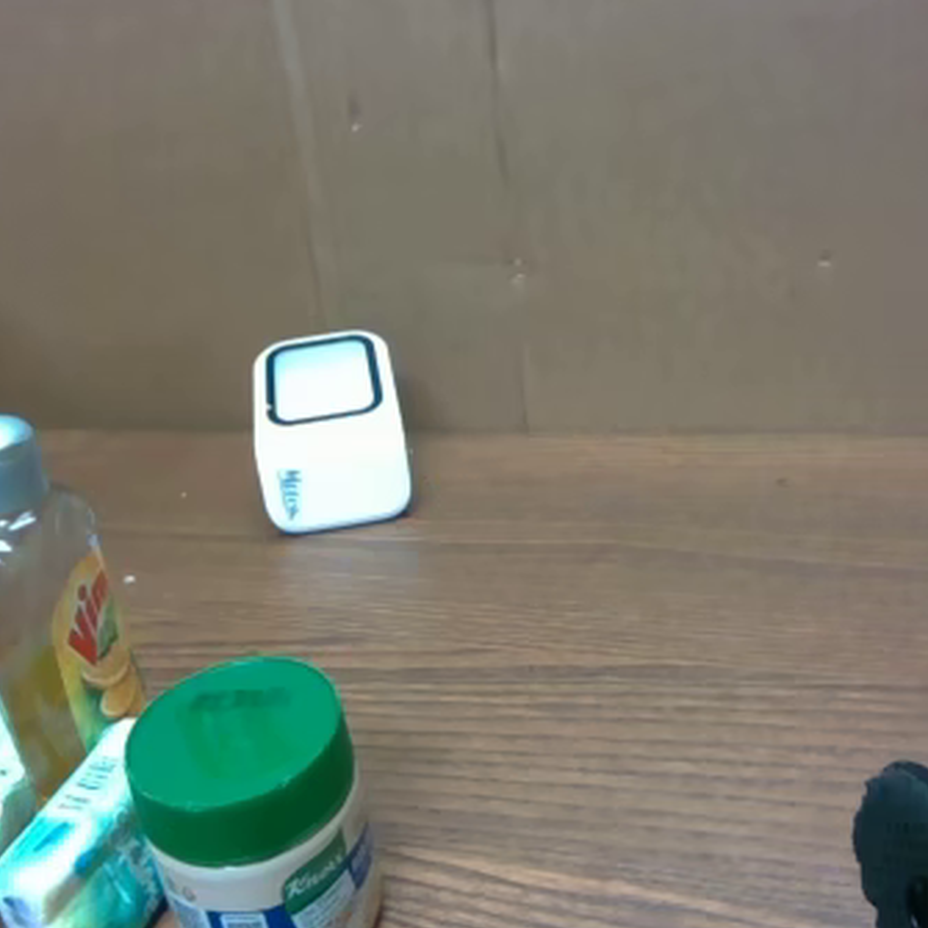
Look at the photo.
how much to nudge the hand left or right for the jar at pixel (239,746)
57 mm to the left.

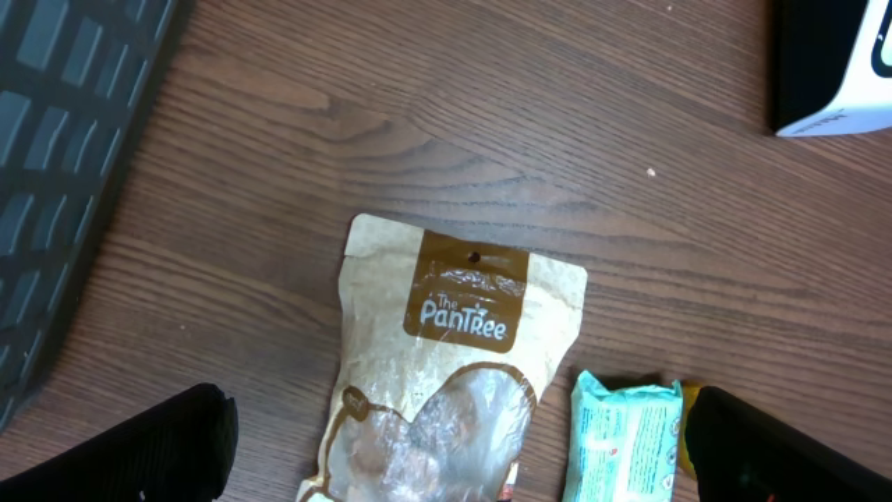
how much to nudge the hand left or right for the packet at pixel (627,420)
116 mm to the right.

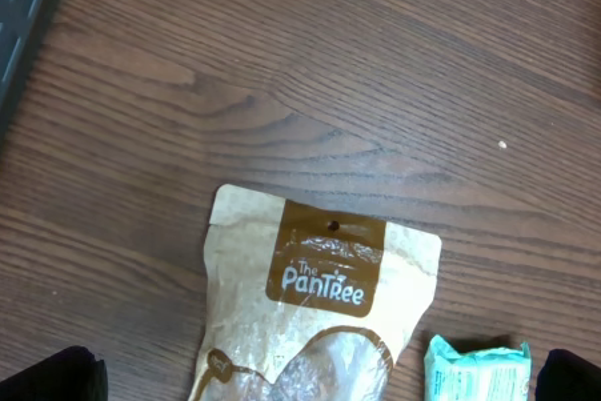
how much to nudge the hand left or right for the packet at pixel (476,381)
113 mm to the right.

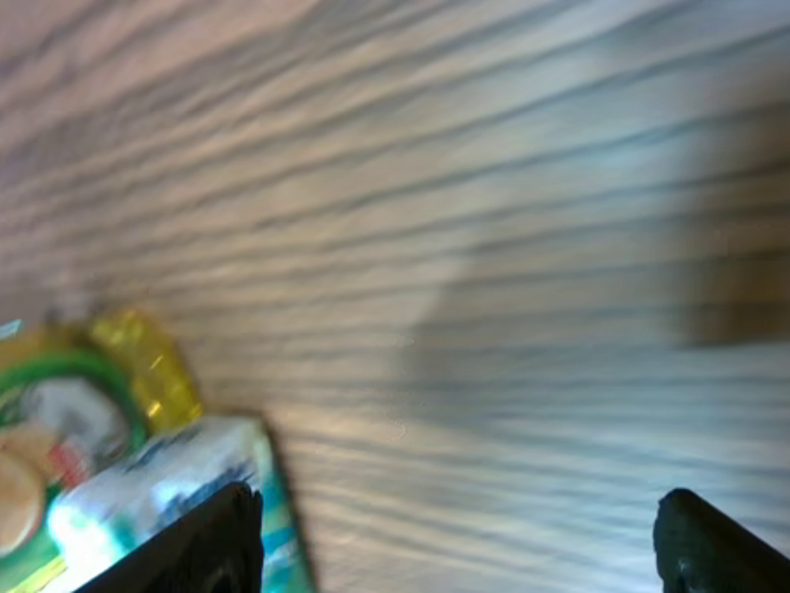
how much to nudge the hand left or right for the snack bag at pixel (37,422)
110 mm to the left.

